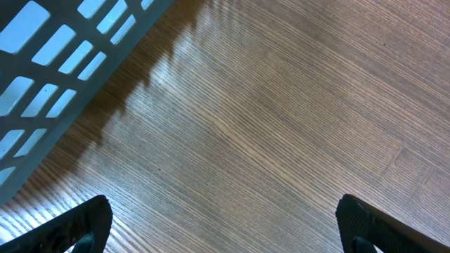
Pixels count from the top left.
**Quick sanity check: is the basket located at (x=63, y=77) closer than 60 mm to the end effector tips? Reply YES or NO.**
NO

